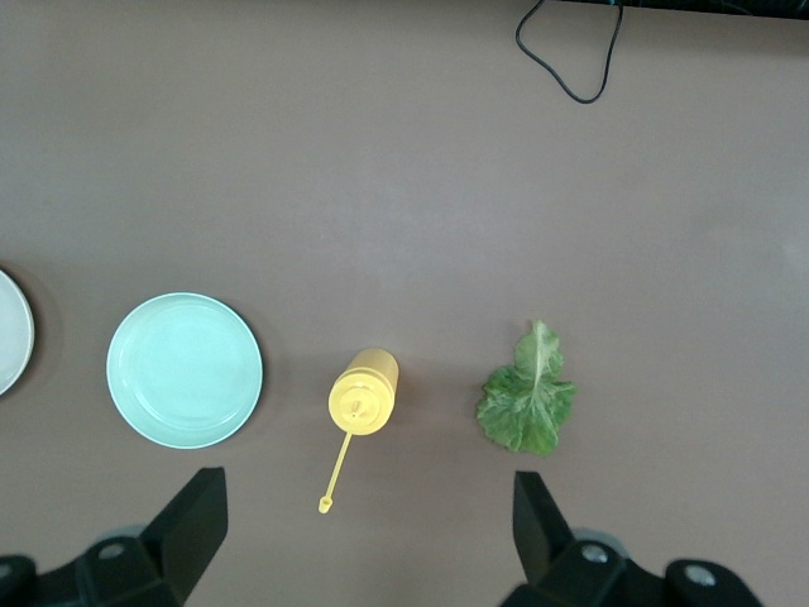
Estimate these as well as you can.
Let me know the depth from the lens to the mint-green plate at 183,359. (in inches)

It's 24.9 inches away.

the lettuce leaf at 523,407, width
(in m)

It measures about 0.105 meters.

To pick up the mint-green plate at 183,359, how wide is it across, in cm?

That'd be about 19.9 centimeters.

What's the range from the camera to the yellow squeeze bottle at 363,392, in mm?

That's 461 millimeters.

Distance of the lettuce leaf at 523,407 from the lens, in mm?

Depth: 614 millimeters.

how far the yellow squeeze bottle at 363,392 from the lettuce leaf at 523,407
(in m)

0.246 meters or so.

